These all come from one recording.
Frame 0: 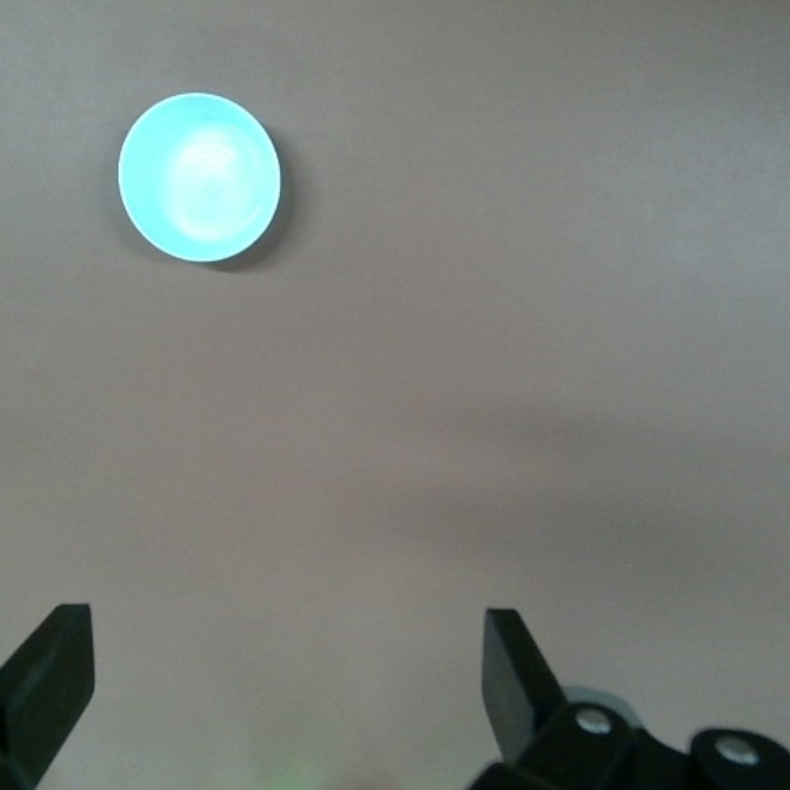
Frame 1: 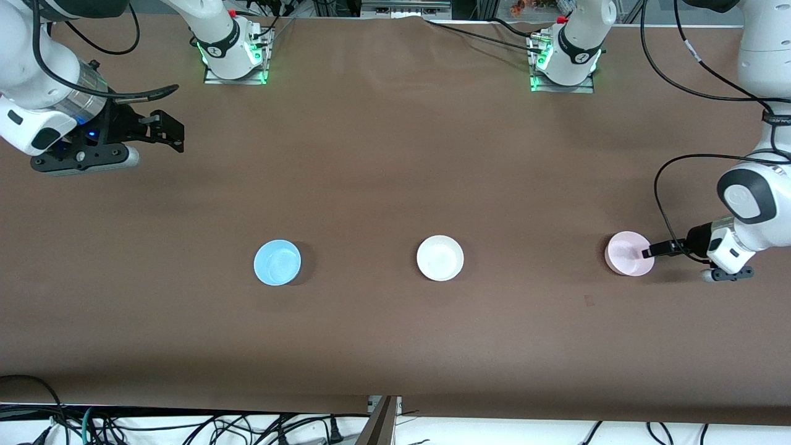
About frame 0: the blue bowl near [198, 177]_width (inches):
4.8
